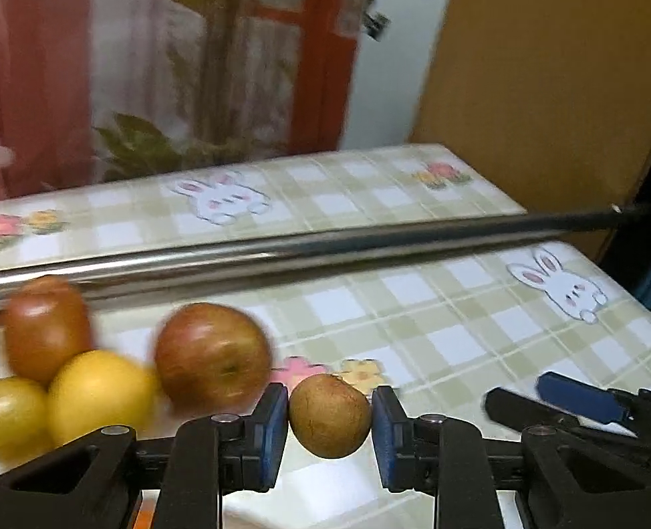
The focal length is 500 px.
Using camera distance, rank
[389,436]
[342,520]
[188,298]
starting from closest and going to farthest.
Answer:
1. [389,436]
2. [342,520]
3. [188,298]

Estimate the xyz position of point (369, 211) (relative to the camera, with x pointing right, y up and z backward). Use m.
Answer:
(0.039, 0.048, -0.450)

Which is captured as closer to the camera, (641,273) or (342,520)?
(342,520)

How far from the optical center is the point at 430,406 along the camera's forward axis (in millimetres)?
284

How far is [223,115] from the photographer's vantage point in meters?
0.640

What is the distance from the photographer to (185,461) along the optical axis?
3.27 inches

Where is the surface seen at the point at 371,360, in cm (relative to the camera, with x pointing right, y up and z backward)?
(2.8, -5.9, -30.7)

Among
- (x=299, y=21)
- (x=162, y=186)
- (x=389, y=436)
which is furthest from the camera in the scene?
(x=299, y=21)

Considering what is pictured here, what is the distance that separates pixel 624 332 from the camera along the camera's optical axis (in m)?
0.373

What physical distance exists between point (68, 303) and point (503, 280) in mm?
325

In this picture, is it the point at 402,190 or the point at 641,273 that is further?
the point at 641,273

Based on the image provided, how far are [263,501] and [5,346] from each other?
15.3 centimetres

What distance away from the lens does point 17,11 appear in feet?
1.357

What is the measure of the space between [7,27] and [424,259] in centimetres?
49.6

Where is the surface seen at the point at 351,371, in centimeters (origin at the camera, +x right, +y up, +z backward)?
(1.6, -6.4, -29.6)

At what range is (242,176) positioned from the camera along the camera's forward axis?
0.467 m

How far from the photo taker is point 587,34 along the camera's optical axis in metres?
0.468

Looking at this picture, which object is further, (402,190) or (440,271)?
(402,190)

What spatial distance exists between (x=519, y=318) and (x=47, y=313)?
12.69 inches

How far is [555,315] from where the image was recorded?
1.225ft

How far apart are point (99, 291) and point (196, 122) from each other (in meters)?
0.390

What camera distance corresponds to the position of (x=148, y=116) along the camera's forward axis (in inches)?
23.05

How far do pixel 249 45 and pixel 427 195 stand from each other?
0.308 metres
